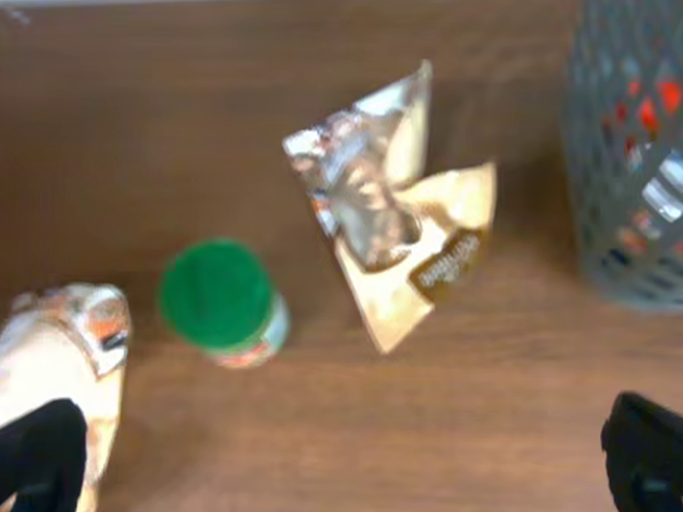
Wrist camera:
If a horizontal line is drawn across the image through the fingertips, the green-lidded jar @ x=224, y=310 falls above it.
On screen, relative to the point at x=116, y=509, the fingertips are higher.
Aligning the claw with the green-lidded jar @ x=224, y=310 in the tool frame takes 84 mm to the left and 84 mm down.
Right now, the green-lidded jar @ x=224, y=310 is 210 mm from the gripper tips.
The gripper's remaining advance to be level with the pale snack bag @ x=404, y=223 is 261 mm.
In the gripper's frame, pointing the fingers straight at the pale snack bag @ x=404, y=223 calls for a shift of 29 mm to the right and 64 mm down.
